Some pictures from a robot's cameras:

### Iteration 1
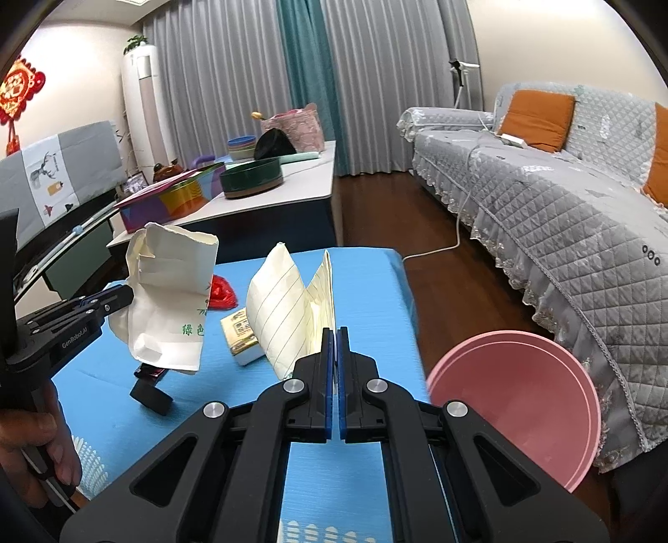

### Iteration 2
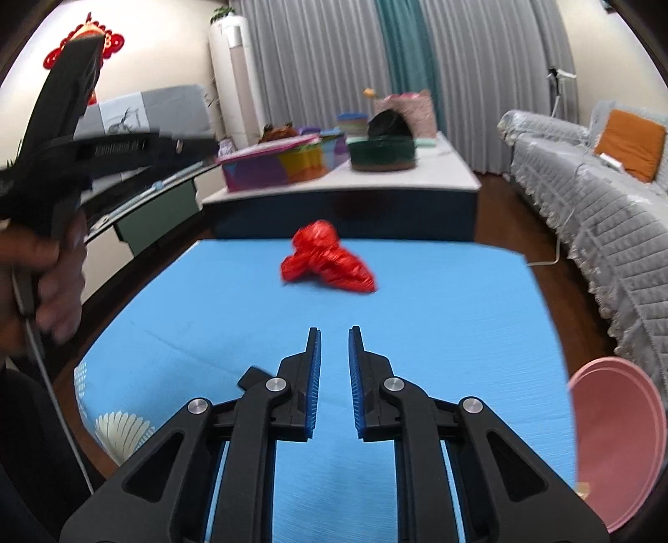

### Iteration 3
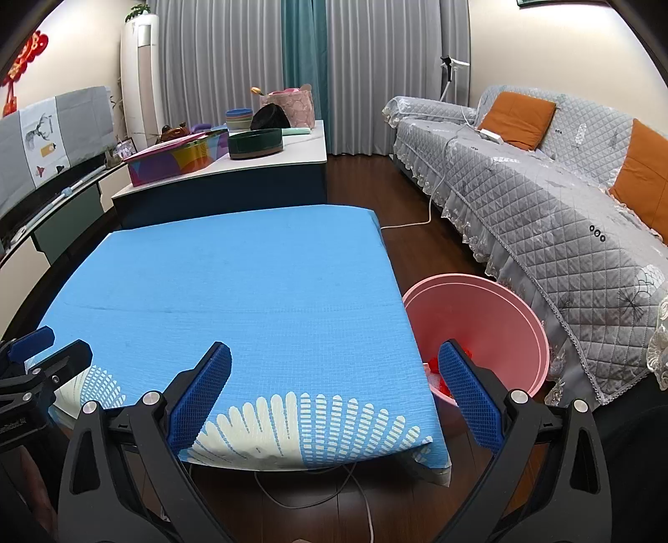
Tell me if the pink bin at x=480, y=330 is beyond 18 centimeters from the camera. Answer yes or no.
Yes.

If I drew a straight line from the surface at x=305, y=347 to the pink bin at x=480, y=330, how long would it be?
34.3 centimeters.

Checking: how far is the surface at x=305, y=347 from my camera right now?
26.6 centimeters.

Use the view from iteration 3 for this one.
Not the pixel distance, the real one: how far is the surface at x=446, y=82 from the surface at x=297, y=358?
254.2 centimeters.

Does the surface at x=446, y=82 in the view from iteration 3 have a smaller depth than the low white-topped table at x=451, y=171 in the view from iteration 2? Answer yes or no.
No.

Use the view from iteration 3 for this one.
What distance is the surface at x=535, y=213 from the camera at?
49.0 centimeters.

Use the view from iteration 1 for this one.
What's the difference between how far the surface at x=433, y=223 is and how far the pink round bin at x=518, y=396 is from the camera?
93.0 centimeters.

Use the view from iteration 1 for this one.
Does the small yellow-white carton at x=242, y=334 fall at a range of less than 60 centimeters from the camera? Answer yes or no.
Yes.

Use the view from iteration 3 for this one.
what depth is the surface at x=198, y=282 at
35.3 centimeters.

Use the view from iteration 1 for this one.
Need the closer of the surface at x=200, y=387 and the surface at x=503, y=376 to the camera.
The surface at x=200, y=387.

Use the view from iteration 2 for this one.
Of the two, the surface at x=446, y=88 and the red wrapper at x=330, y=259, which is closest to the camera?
The red wrapper at x=330, y=259.

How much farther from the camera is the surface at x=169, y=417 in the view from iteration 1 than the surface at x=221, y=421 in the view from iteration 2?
14.5 centimeters.

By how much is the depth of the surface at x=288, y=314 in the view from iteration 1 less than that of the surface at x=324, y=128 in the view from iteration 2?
192.0 centimeters.

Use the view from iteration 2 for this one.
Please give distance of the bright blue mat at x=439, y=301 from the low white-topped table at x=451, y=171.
28.5 centimeters.

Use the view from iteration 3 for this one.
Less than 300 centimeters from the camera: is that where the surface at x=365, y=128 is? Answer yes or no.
Yes.

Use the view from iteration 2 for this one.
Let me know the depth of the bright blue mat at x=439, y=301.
30.1 centimeters.

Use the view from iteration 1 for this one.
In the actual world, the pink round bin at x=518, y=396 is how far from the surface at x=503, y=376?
5.8 centimeters.

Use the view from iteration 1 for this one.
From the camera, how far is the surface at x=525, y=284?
59.3 centimeters.

